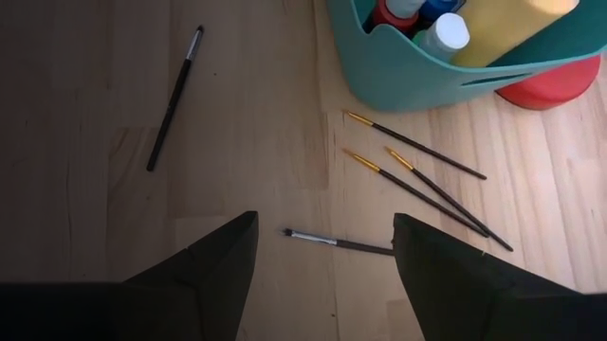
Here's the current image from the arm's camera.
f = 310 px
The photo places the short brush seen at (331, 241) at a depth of 271 mm.
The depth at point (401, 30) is 239 mm.
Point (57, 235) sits 236 mm from the camera.
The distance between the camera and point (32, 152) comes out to 242 mm.
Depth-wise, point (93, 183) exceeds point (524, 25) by 50 mm.
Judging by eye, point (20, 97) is 248 mm from the camera.
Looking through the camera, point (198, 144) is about 267 mm away.
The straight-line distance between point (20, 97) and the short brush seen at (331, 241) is 283 mm.
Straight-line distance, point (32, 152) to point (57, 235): 69 mm.
